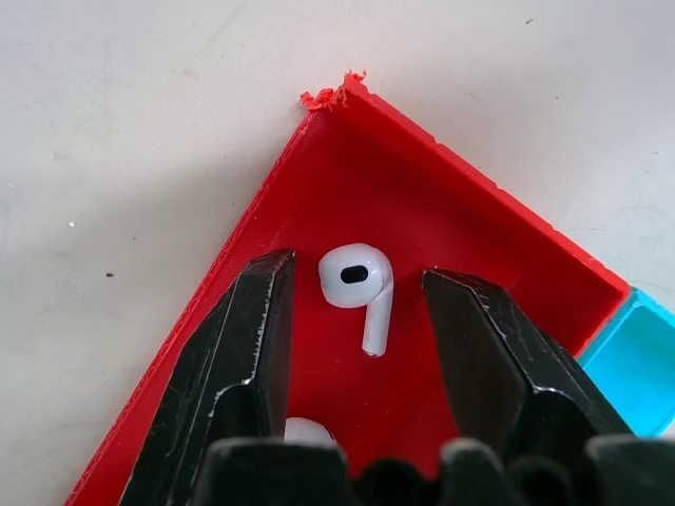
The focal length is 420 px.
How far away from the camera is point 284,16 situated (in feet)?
0.323

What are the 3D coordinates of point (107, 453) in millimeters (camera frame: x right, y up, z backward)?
(-61, -55, -111)

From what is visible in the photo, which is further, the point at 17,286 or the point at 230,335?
the point at 17,286

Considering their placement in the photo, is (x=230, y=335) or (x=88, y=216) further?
(x=88, y=216)

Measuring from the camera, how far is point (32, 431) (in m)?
0.110

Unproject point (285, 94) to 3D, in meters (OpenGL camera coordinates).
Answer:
(-0.011, 0.038, -0.101)

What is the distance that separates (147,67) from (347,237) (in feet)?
0.207

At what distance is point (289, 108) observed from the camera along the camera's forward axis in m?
0.102

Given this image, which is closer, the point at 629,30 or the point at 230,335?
the point at 230,335

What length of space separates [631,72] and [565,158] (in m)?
0.029

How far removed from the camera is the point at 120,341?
0.108m

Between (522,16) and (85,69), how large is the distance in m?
0.108

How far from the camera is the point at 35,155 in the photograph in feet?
0.326

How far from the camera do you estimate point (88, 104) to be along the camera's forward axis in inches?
3.89

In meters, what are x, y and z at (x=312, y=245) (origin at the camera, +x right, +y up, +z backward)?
(-0.005, 0.001, -0.106)

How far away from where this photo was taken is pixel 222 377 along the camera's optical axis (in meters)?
0.061

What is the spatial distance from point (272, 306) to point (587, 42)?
0.106m

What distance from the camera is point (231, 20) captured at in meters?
0.098

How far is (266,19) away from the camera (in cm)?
9.8
